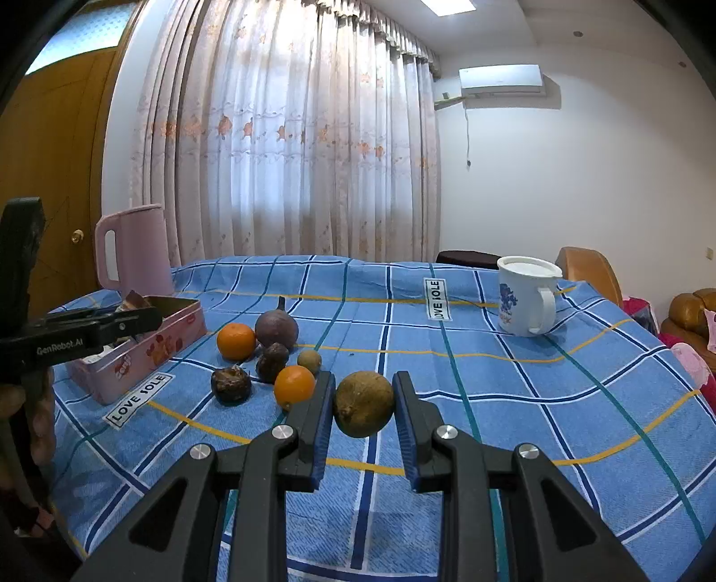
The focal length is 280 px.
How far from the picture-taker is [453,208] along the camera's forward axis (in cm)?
240.9

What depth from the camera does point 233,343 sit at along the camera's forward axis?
27.6 centimetres

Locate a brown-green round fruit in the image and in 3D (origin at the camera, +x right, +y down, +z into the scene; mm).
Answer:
[364, 403], at (1, 37, 103)

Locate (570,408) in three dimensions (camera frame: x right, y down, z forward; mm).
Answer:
(192, 92, 185)

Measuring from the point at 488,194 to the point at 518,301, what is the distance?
7.597ft

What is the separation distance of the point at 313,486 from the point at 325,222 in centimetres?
157.1

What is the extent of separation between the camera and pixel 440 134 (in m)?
2.227

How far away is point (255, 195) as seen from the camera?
1.268 meters

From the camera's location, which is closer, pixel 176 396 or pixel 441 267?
pixel 176 396

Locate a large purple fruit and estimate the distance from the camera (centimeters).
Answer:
(276, 331), 29.0 centimeters

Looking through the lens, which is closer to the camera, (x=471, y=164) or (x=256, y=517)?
(x=256, y=517)

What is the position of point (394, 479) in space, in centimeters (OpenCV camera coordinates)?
(2.1, 10.7, 14.7)

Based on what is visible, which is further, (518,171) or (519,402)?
(518,171)

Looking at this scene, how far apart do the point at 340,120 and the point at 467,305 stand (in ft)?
5.119

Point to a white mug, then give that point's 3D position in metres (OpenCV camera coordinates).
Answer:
(526,296), at (0.217, -0.016, 0.314)

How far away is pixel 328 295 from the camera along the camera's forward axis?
47.2 centimetres

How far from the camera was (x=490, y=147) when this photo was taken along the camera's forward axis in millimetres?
1994

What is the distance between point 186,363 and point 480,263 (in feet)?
6.326

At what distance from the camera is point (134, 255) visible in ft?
1.401

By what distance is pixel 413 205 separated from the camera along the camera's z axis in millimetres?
2145
